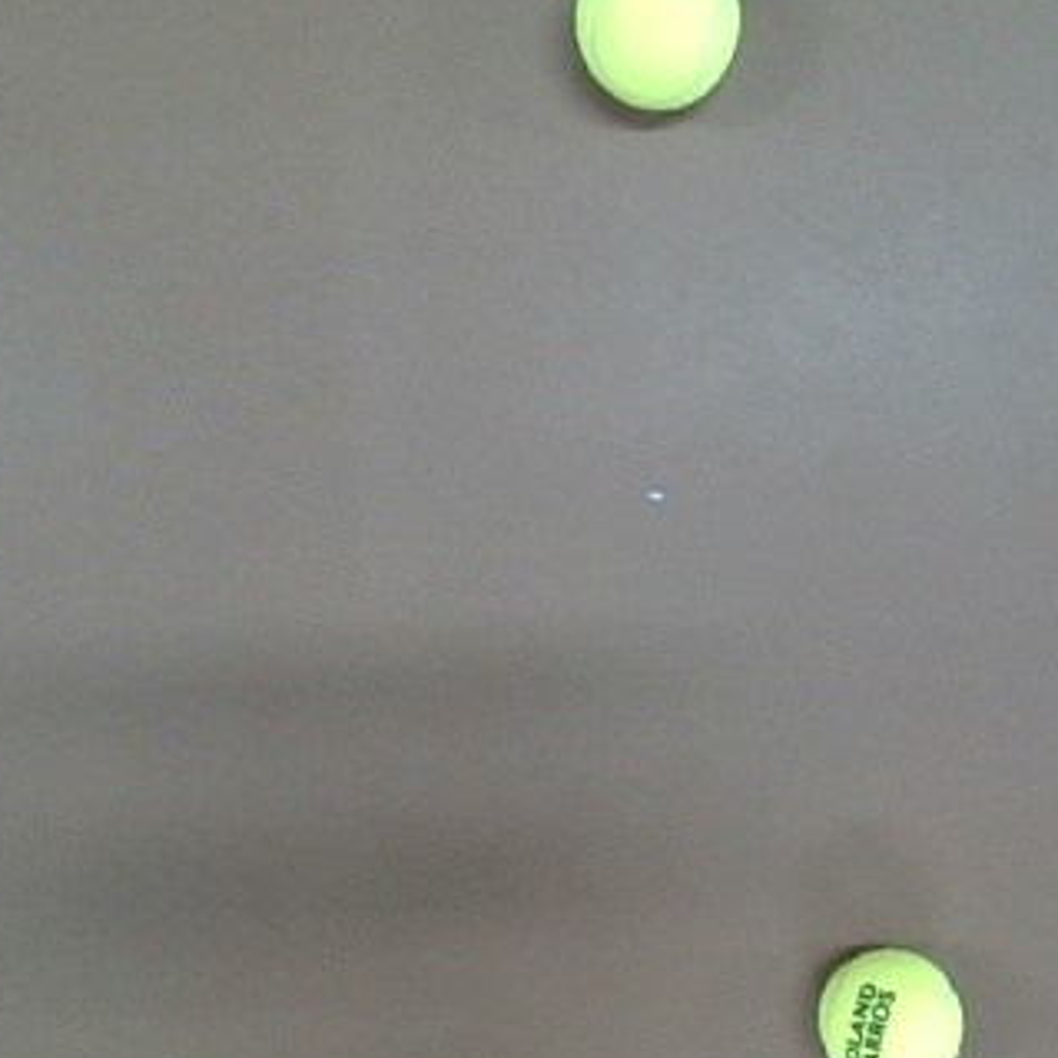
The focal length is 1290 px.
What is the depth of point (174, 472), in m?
0.604
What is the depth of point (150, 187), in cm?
57.9
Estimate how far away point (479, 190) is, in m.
0.578
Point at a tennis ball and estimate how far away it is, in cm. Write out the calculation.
Pixel: (887, 1013)
Edge pixels: (820, 1023), (963, 1023)
Size in the image = 963 - 820 = 143 px
Real size ~ 6.6 cm
Distance = focal length * real size / size in the image = 1290 * 6.6 / 143 = 59.5 cm
